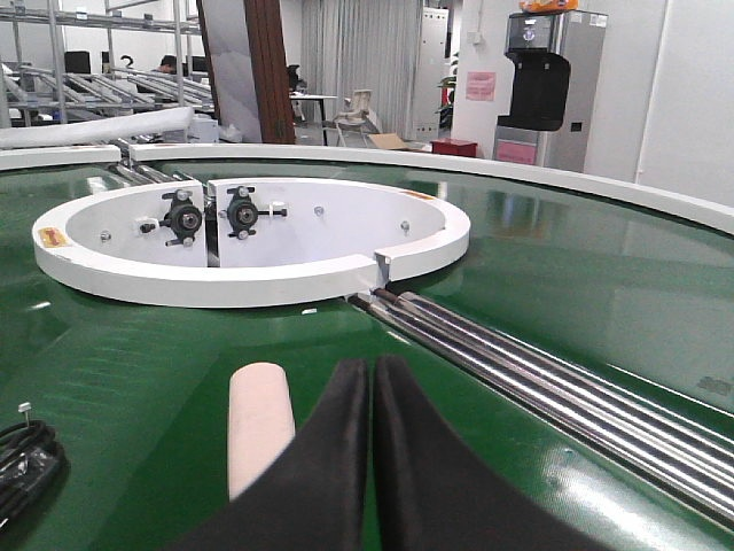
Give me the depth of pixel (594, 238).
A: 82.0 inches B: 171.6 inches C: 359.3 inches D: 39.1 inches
D
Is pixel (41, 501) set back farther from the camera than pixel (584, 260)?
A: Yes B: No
B
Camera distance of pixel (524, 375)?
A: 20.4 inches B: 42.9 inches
A
